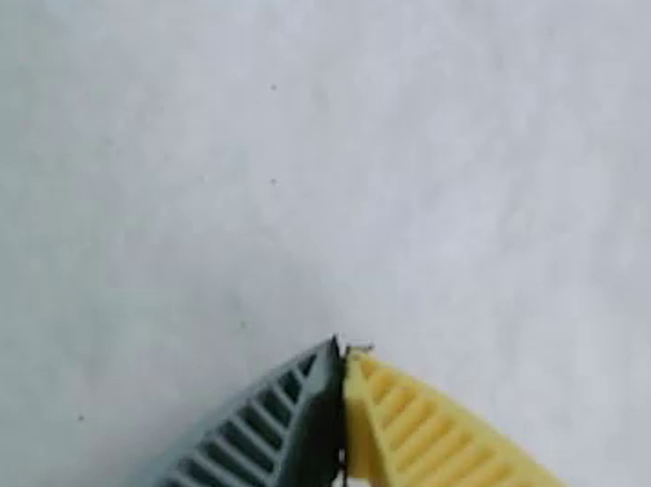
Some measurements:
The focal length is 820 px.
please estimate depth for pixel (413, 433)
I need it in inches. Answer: 4.2 in
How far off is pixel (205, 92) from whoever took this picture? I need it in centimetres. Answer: 16.1 cm
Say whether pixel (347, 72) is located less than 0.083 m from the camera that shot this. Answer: no
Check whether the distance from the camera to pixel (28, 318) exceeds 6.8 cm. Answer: yes
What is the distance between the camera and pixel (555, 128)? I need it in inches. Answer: 5.9 in
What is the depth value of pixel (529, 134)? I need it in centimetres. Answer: 15.0 cm
